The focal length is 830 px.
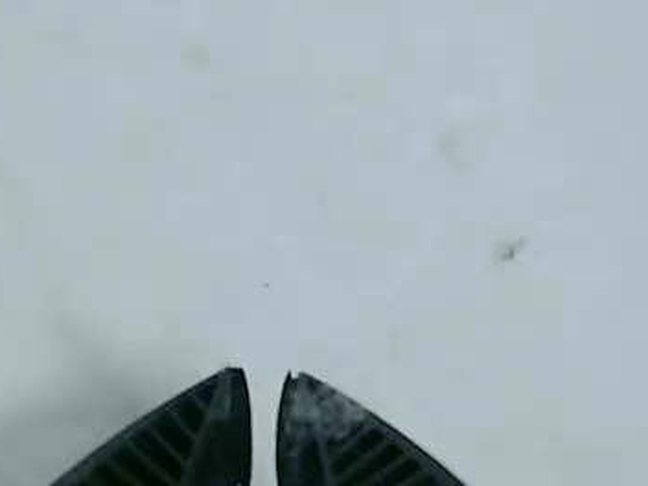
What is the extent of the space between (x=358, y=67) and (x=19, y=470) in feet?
0.326

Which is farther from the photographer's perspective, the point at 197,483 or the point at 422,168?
the point at 422,168

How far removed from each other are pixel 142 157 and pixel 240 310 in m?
0.033

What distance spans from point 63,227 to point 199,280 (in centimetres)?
2.6

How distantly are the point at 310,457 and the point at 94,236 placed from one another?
61 mm

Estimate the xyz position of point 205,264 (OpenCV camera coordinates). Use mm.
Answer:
(-22, 4, 156)

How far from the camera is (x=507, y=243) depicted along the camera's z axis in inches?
7.01

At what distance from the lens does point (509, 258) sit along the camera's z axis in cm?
17.8

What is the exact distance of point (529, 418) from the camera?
177 millimetres

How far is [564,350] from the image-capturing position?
0.595 feet

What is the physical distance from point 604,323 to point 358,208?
0.209 ft

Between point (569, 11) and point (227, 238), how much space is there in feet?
0.311

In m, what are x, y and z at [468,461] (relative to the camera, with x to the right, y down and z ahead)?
(0.030, 0.045, 0.170)

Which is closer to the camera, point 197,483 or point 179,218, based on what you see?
point 197,483

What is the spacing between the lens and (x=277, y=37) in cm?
16.5

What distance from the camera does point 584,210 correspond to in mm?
186

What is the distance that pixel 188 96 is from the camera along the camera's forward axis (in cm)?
15.7

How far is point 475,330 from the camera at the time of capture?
0.174 m

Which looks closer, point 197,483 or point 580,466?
point 197,483

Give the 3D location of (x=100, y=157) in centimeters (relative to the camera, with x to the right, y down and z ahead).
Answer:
(-4.0, -1.5, 15.0)

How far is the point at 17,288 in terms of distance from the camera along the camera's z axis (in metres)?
0.143
